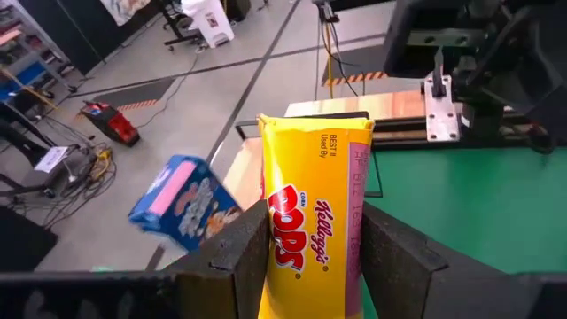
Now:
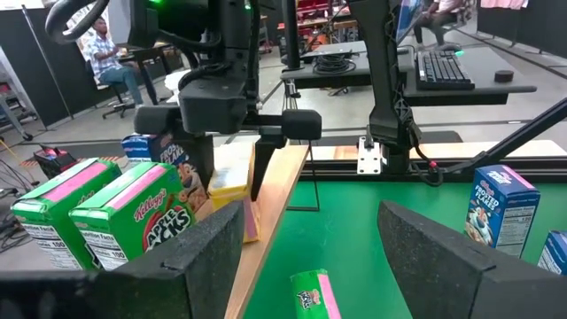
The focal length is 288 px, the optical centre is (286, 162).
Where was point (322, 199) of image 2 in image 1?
[383, 180]
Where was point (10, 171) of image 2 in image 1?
[67, 129]
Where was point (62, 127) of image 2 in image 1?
[99, 73]
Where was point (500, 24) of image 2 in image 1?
out of view
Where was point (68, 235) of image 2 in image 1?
out of view
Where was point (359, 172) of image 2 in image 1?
[430, 138]
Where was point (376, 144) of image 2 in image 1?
[448, 91]
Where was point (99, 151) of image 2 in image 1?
[138, 95]
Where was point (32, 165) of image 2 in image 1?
[84, 118]
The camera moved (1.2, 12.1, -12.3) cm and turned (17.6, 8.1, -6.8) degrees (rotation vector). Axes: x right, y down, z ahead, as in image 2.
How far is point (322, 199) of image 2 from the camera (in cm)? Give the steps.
Match in image 1: (383, 180)
Lens distortion: small
Without the rotation = (383, 180) rotated by (-17.6, -8.1, 6.8) degrees = (336, 281)
Parallax in y = 281 − 199 = 82 px
Pixels from centre = 281 − 162 = 119 px
Depth = (focal length × move down − pixels from centre × move ahead) ÷ parallax = (288 × 12.1 − 119 × (-12.3)) ÷ 82 = (3484.8 − (-1463.7)) ÷ 82 = 4948.5 ÷ 82 = 60.3 cm
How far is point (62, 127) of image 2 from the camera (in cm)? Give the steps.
Match in image 1: (99, 73)
Lens distortion: small
Without the rotation = (99, 73) rotated by (-17.6, -8.1, 6.8) degrees = (57, 135)
Parallax in y = 135 − 127 = 8 px, too small to triangulate
Depth ≈ 433.7 cm
